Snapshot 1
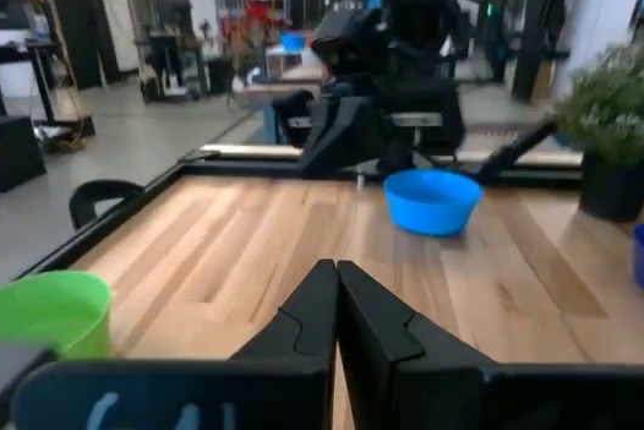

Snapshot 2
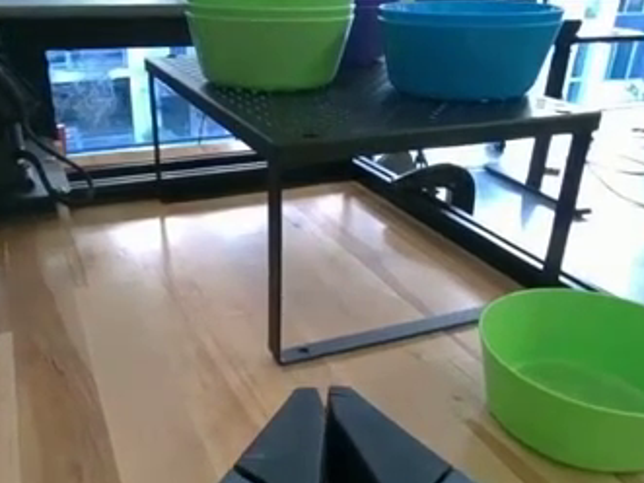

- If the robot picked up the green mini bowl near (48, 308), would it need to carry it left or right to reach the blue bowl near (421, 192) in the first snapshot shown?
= right
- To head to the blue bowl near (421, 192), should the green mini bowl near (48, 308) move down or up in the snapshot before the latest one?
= up
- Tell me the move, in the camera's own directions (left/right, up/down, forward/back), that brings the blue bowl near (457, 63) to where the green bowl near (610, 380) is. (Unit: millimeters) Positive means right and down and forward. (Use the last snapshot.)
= (+80, +197, -29)
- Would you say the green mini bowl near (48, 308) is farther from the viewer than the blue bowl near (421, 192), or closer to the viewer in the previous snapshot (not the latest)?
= closer
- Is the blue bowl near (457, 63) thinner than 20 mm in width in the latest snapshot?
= nope
